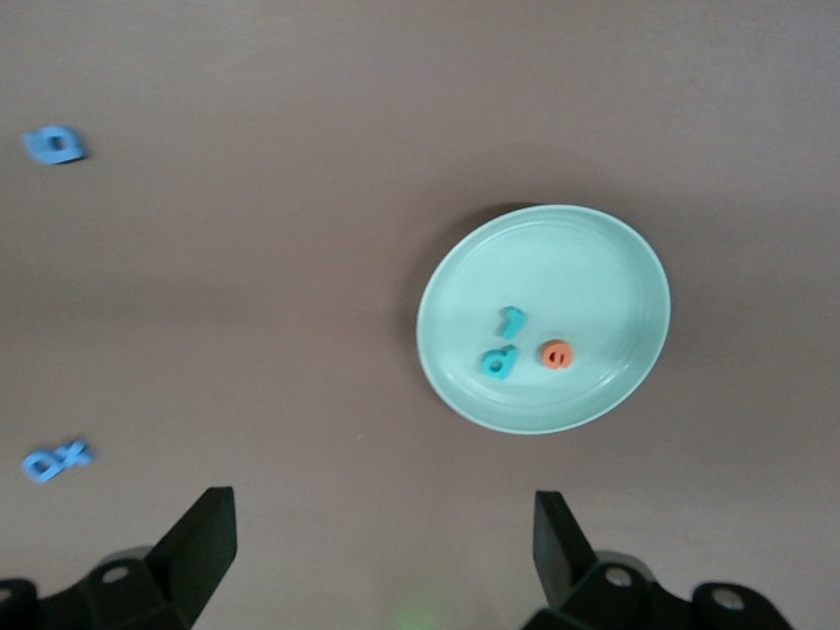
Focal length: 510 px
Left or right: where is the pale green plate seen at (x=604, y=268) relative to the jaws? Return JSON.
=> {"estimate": "right"}
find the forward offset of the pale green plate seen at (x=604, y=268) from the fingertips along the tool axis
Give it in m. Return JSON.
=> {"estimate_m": 0.242}
